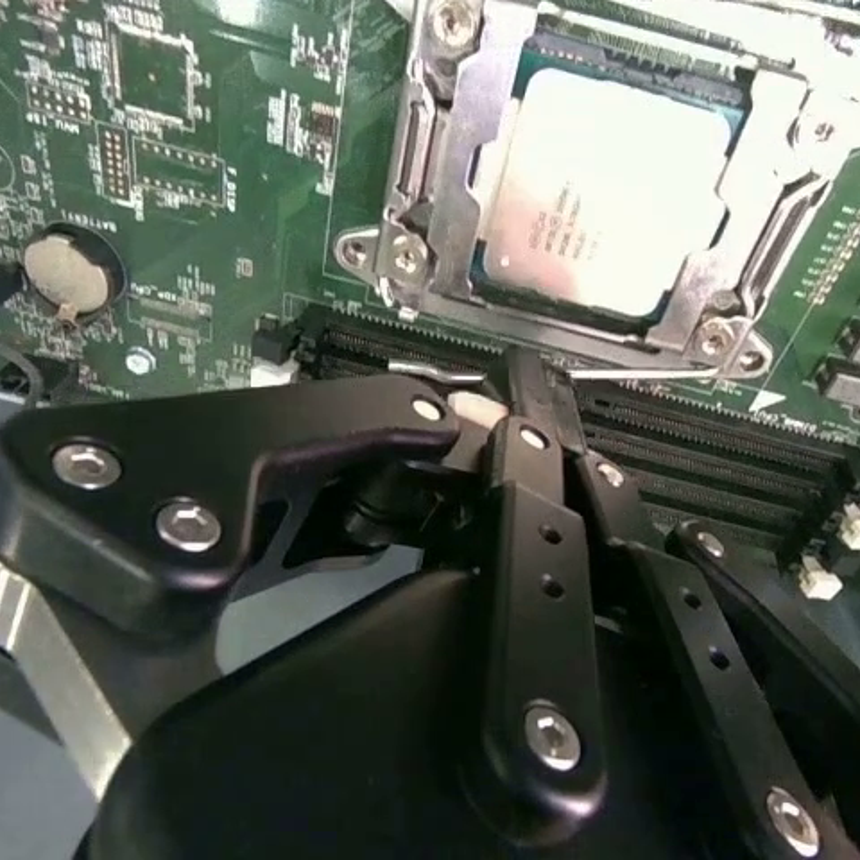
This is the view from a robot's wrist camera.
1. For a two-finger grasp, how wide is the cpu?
A gripper closing on the cpu needs an opening of about 4.5 centimetres.
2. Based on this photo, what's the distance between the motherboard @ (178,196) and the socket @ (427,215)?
The distance from the motherboard to the socket is 5.7 centimetres.
